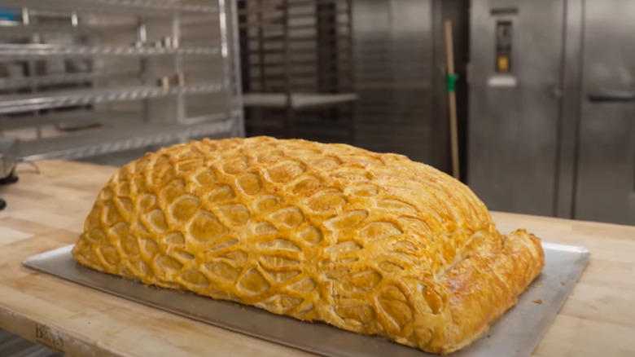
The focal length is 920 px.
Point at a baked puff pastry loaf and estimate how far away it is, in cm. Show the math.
Position in the image: (313, 238)
Edge pixels: (95, 202), (535, 274)
Span in pixels = √((535 - 95)² + (274 - 202)²) = 446 px
Real span ≈ 54.0 cm
Depth = focal length × real span / span in pixels = 920 × 54.0 / 446 = 111.4 cm
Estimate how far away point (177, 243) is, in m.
1.184
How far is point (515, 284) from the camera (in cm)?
109.4
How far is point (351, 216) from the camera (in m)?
1.085
